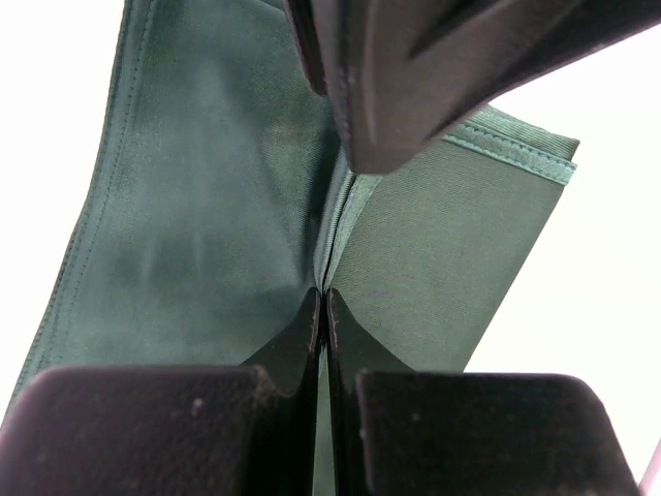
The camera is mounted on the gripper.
Need depth of the spot at (334, 333) from the camera. Use inches. No need to be exact. Digits only.

4

Would you say the spot at (102, 321) or the spot at (160, 78) is farther from the camera?

spot at (102, 321)

Is it the spot at (444, 468) or the spot at (278, 233) that's farther from the camera?

spot at (278, 233)

How far is the spot at (102, 321) to the spot at (278, 233) (inches)? No need to be exact. Digits only.

3

How far away does the spot at (610, 137) sit from the point where this was shot (inches)? No need to be exact. Digits only.

6

What's the z-distance of the spot at (123, 202) from the camera (inches)? No need to be exact. Digits only.

6

